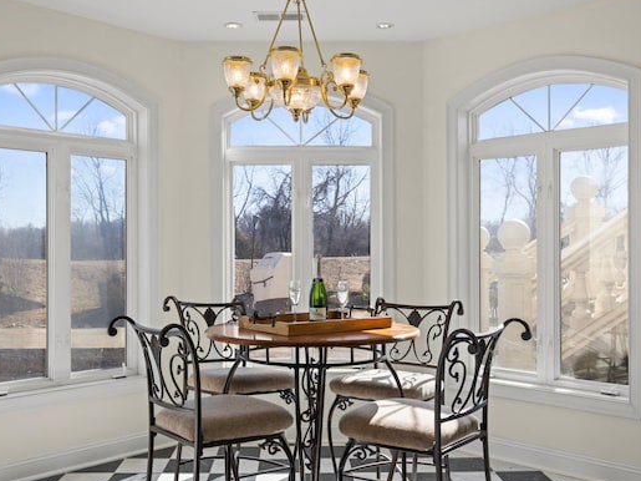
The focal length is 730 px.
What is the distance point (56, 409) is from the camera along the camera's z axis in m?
4.20

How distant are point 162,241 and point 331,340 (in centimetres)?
221

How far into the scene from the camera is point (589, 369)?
4.35 metres

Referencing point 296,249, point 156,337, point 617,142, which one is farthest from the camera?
point 296,249

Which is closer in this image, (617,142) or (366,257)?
(617,142)

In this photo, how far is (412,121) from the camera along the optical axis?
16.2 ft

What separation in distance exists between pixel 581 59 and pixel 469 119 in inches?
34.4

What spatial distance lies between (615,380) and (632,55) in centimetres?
183

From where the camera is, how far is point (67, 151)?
443cm

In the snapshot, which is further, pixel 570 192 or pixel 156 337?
pixel 570 192

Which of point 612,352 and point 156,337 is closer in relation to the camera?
point 156,337

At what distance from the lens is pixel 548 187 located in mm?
4519

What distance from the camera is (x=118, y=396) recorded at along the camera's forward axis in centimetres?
452

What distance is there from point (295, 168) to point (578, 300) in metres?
2.01

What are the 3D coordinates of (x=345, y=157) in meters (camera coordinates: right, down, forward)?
(0.17, -0.57, 5.00)

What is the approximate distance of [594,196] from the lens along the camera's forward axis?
436 cm

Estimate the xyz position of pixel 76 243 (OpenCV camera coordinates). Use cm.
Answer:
(-152, 2, 449)

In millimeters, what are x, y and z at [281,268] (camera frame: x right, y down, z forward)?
(-267, 193, 5005)

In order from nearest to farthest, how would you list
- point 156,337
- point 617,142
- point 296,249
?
point 156,337, point 617,142, point 296,249

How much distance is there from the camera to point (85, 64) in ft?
14.3

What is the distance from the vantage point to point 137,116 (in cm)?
476

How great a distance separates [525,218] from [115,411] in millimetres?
2850

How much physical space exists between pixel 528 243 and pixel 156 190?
242 cm
